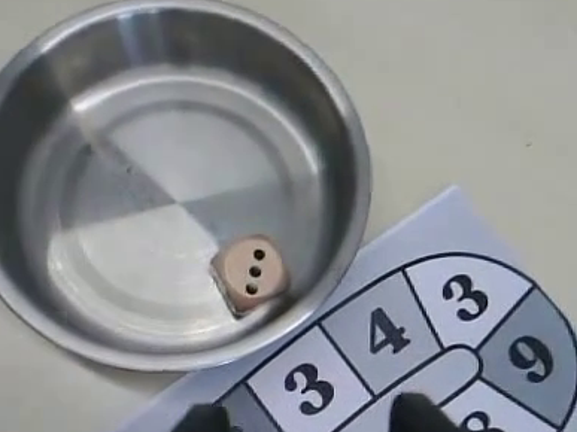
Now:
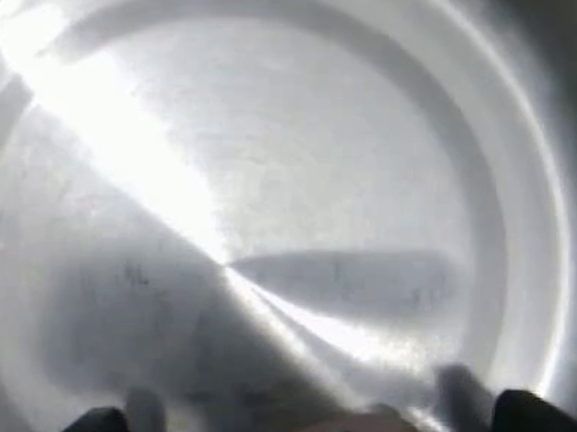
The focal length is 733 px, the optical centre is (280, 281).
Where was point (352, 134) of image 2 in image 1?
[227, 145]
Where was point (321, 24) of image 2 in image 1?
[207, 107]
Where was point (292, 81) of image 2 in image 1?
[200, 129]
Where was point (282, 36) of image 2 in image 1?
[193, 114]
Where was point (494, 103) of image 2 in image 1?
[279, 125]
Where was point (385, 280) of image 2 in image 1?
[250, 197]
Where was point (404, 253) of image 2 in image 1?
[256, 186]
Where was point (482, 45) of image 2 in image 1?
[269, 105]
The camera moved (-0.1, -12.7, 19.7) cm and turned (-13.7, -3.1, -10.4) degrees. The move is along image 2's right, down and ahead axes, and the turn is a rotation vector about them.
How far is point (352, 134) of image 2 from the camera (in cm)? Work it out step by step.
Same point in image 1: (227, 145)
Lens distortion: small
Corrected for the turn = (227, 145) rotated by (13.7, 3.1, 10.4) degrees = (308, -52)
Parallax in y = -52 - 134 = -186 px
Pixels from centre = -52 - 281 = -333 px
Depth = (focal length · move down - pixels from centre · move ahead) / parallax = (733 · (-12.7) - (-333) · 19.7) / (-186) = (-9309.1 - (-6560.1)) / (-186) = -2749 / (-186) = 14.8 cm
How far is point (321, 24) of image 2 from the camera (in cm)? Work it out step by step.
Same point in image 1: (207, 107)
Lens distortion: small
Corrected for the turn = (207, 107) rotated by (13.7, 3.1, 10.4) degrees = (294, -100)
Parallax in y = -100 - 24 = -124 px
Pixels from centre = -100 - 281 = -381 px
Depth = (focal length · move down - pixels from centre · move ahead) / parallax = (733 · (-12.7) - (-381) · 19.7) / (-124) = (-9309.1 - (-7505.7)) / (-124) = -1803.4 / (-124) = 14.5 cm
